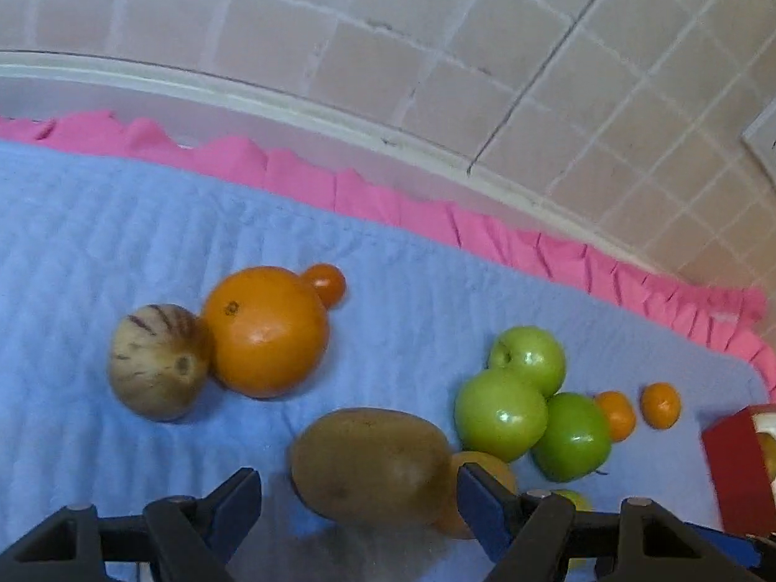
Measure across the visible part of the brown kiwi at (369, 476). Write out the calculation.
Physical span ≈ 4.6 cm
Edge pixels: (369, 525), (371, 408)
Span in pixels = √((371 - 369)² + (525 - 408)²) = 117 px
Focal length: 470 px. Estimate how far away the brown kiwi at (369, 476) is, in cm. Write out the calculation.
Distance = focal length × physical span / span in pixels = 470 × 4.6 / 117 = 18.5 cm
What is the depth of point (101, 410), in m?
0.16
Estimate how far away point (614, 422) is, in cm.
28.4
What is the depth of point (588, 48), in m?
0.25
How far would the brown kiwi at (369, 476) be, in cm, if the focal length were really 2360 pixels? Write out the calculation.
Distance = focal length × physical span / span in pixels = 2360 × 4.6 / 117 = 92.8 cm
